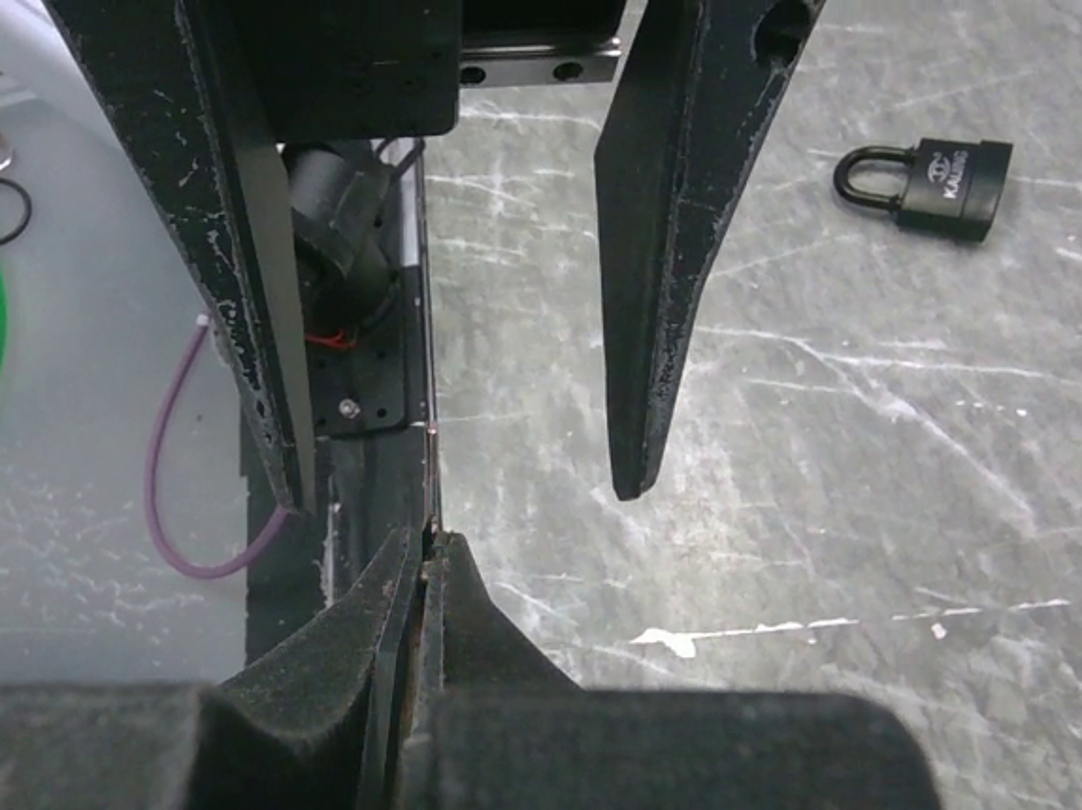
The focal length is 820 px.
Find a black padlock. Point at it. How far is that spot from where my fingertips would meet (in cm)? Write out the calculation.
Where the fingertips would meet: at (427, 551), depth ≈ 14.9 cm
Black padlock: at (947, 206), depth ≈ 45.5 cm
Forward = object depth − fingertip depth = 45.5 − 14.9 = 30.6 cm
Right of the fingertips ≈ 27.9 cm
Down from the fingertips ≈ -15.5 cm
Straight-line distance = √(forward² + right² + down²) = √(30.6² + 27.9² + (-15.5)²) = 44.2 cm
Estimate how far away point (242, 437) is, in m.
0.537
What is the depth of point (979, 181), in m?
0.451
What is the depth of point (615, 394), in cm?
15.4
